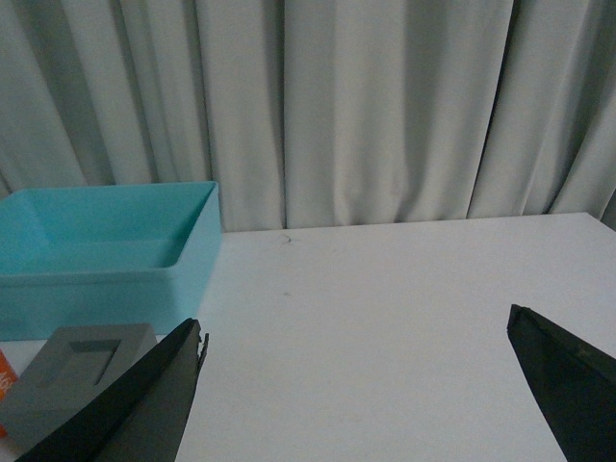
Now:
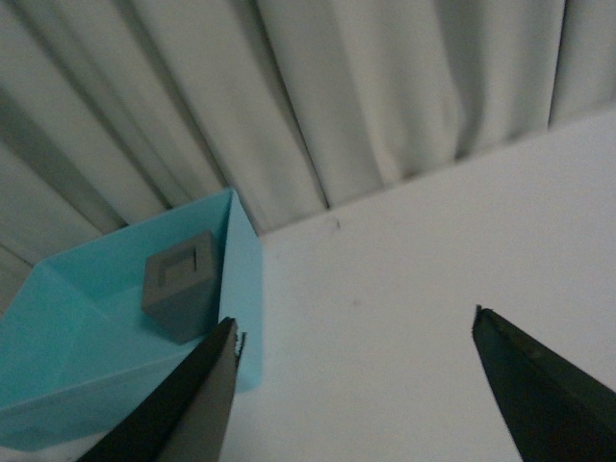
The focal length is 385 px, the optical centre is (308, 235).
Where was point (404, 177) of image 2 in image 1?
[352, 224]
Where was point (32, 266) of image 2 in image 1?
[11, 192]
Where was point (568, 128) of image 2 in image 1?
[479, 222]
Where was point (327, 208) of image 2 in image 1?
[284, 228]
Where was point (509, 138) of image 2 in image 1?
[436, 218]
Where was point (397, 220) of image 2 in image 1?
[337, 249]
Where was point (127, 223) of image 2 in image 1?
[115, 183]
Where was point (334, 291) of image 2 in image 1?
[271, 283]
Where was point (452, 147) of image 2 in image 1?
[394, 212]
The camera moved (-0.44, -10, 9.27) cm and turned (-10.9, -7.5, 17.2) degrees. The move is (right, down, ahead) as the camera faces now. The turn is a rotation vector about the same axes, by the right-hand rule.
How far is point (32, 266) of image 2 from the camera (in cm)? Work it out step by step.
Same point in image 1: (11, 192)
Lens distortion: small
Without the rotation = (11, 192) rotated by (10.9, 7.5, -17.2) degrees = (70, 202)
Parallax in y = 202 − 266 = -64 px
Pixels from centre = 202 − 235 = -33 px
Depth = (focal length × move down − pixels from centre × move ahead) ÷ parallax = (385 × (-10) − (-33) × 9.27) ÷ (-64) = (-3850 − (-305.91)) ÷ (-64) = -3544.09 ÷ (-64) = 55.4 cm
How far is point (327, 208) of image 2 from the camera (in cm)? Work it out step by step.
Same point in image 1: (284, 228)
Lens distortion: small
Without the rotation = (284, 228) rotated by (10.9, 7.5, -17.2) degrees = (322, 155)
Parallax in y = 155 − 208 = -53 px
Pixels from centre = 155 − 235 = -80 px
Depth = (focal length × move down − pixels from centre × move ahead) ÷ parallax = (385 × (-10) − (-80) × 9.27) ÷ (-53) = (-3850 − (-741.6)) ÷ (-53) = -3108.4 ÷ (-53) = 58.6 cm
